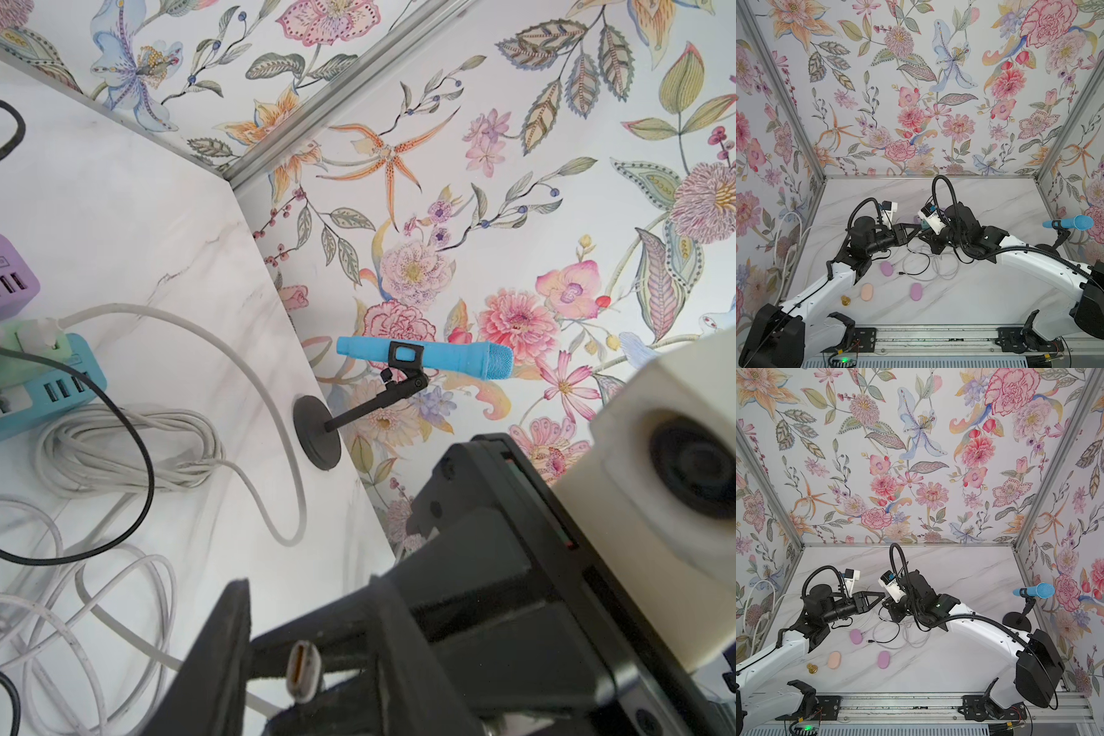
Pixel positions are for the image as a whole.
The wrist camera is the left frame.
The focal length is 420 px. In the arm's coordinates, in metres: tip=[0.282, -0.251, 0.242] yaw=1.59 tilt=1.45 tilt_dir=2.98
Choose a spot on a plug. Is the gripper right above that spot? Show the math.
Plug: pixel (305, 671)
Going straight down, the gripper lands at: (311, 603)
Offset right in the picture ≈ 0.008 m
Offset up in the picture ≈ -0.010 m
Picture right, in the arm's axes = (cos(yaw), sin(yaw)) = (cos(1.59), sin(1.59)) = (-0.019, 1.000)
Picture up, in the arm's axes = (-sin(yaw), cos(yaw)) = (-1.000, -0.019)
Move = offset right * picture right + offset up * picture up = 0.008 * (-0.019, 1.000) + (-0.010) * (-1.000, -0.019) = (0.010, 0.008) m
Target = tip + move = (0.282, -0.251) + (0.010, 0.008) = (0.292, -0.243) m
Distance to move = sqrt(0.010^2 + 0.008^2) = 0.013 m
Lined up (within 0.02 m)? 0.013 < 0.02, so yes
